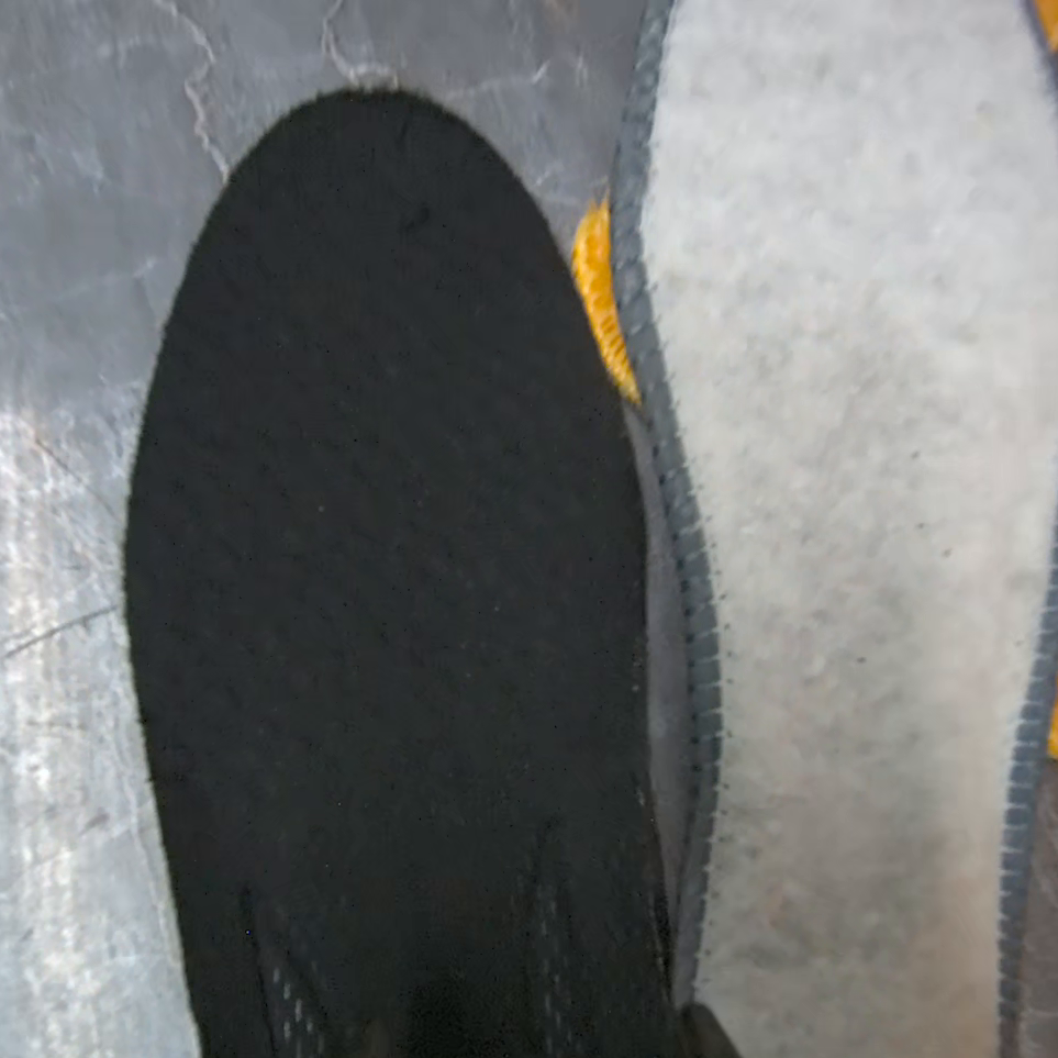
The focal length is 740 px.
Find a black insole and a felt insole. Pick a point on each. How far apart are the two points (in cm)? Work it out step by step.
Black insole: at (387, 500), depth ~ 11.9 cm
Felt insole: at (856, 257), depth ~ 12.4 cm
Difference in the image plane ~ 8.6 cm
Depth difference = 12.4 - 11.9 = 0.5 cm
Total distance = sqrt(difference in the image plane**2 + depth difference**2) = sqrt(8.6**2 + 0.5**2) = 8.6 cm
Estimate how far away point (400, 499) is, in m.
0.119
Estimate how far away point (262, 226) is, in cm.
12.0
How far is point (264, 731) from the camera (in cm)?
11.2
